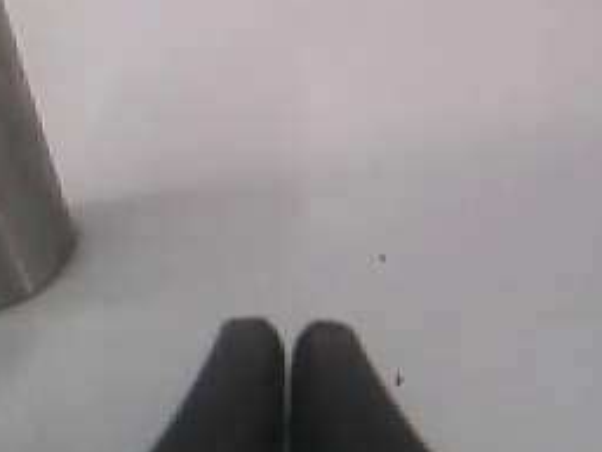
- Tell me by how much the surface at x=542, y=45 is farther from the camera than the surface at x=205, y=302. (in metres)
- roughly 0.096 meters
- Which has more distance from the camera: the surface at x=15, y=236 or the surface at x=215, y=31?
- the surface at x=215, y=31
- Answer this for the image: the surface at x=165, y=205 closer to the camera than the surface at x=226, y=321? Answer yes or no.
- no
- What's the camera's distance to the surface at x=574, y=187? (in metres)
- roughly 0.450 meters
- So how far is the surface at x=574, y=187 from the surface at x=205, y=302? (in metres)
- roughly 0.149 meters
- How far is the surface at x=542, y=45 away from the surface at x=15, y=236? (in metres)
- roughly 0.257 meters
